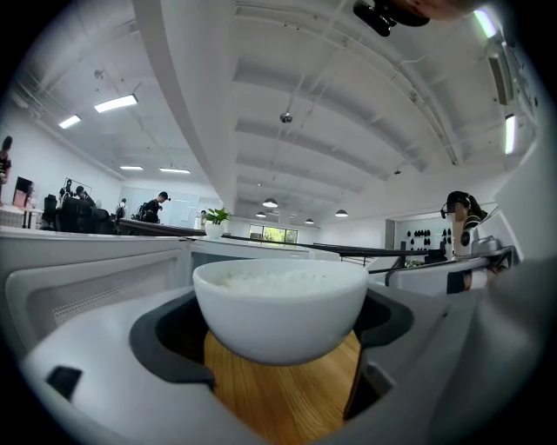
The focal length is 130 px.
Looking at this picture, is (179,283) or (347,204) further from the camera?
(347,204)

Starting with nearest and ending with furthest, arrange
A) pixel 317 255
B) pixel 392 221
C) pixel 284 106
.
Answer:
pixel 317 255, pixel 284 106, pixel 392 221

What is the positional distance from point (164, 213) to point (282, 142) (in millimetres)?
4481

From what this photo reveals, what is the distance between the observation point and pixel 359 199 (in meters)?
5.220

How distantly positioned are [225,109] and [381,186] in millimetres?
5744

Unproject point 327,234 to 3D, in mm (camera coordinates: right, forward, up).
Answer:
(2203, 5757, -518)

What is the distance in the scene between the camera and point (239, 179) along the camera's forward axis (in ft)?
16.422

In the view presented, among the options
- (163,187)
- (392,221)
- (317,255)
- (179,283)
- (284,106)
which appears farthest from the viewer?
(392,221)

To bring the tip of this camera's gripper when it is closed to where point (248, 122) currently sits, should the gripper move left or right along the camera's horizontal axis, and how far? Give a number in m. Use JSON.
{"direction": "left", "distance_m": 0.759}

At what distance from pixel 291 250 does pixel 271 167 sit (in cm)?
439.1

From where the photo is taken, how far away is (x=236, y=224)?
563.5 cm

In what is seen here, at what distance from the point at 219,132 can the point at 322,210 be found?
516.5 centimetres

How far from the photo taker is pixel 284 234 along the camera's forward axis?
5820 mm

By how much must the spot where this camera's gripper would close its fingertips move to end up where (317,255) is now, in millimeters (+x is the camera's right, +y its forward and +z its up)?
(100, 249, -41)

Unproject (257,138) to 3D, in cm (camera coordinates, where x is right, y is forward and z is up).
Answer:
(-59.6, 316.4, 228.5)

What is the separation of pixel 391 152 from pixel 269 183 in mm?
4316

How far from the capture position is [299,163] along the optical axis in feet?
13.515

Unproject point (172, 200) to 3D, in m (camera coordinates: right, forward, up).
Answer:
(-3.783, 3.885, 0.806)

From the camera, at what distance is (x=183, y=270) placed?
26.1cm

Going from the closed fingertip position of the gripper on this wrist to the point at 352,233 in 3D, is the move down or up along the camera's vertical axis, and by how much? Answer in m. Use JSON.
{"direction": "down", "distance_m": 0.415}

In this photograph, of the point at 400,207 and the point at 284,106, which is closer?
the point at 284,106

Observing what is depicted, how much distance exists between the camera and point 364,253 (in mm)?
1070

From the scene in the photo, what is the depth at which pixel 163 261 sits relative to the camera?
19.4 cm

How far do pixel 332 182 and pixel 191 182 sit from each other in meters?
5.217

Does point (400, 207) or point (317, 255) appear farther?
point (400, 207)

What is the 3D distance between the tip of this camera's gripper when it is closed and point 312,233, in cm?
599.5

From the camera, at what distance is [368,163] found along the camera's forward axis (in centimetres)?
365.4
